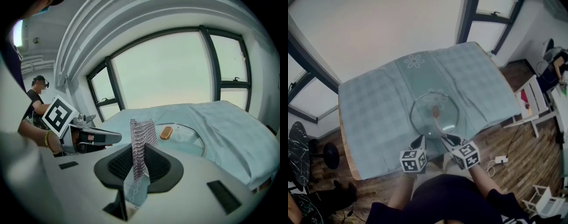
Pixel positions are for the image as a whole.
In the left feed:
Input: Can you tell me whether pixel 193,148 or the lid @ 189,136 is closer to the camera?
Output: pixel 193,148
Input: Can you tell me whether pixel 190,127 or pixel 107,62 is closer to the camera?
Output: pixel 190,127
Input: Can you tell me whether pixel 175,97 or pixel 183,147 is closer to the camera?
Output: pixel 183,147
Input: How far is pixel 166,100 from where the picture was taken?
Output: about 1.018 metres
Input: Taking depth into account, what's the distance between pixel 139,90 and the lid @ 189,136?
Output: about 1.041 metres
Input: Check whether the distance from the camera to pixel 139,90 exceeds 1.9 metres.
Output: no
